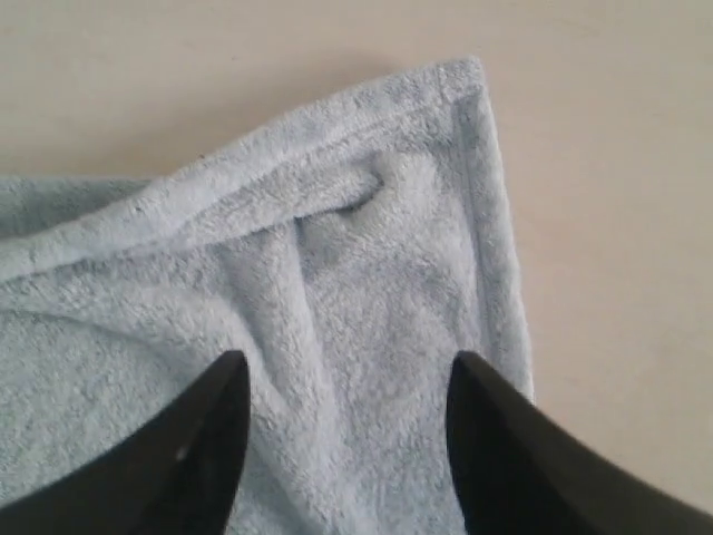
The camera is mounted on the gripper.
the camera and the point at [636, 144] less than 500 millimetres apart?
Yes

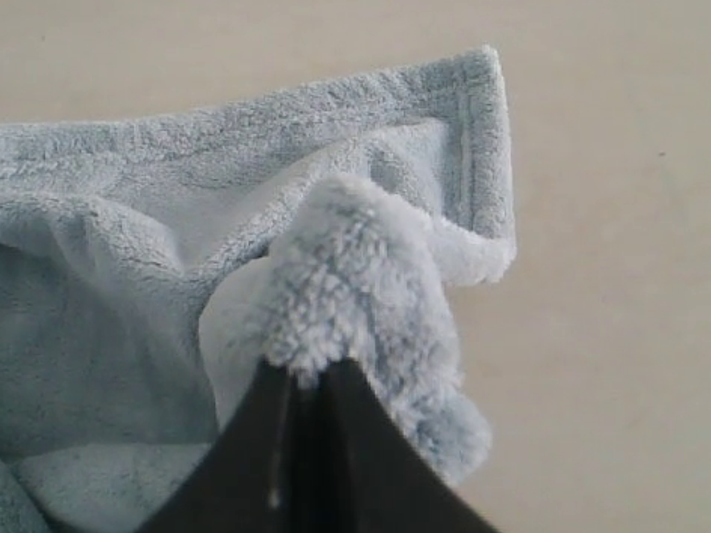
the camera and the point at [401, 184] less than 600 millimetres apart?
Yes

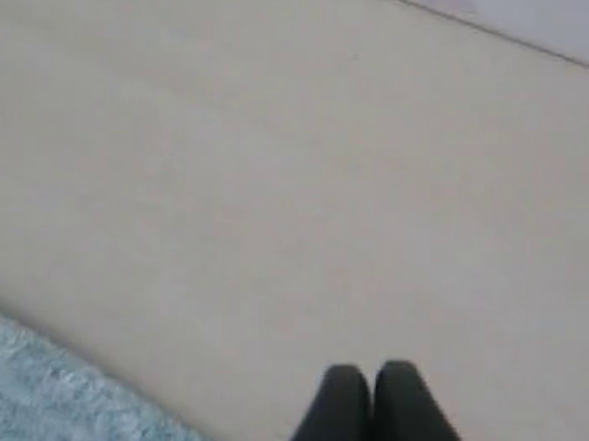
the camera and the point at [65, 132] less than 500 millimetres apart?
Yes

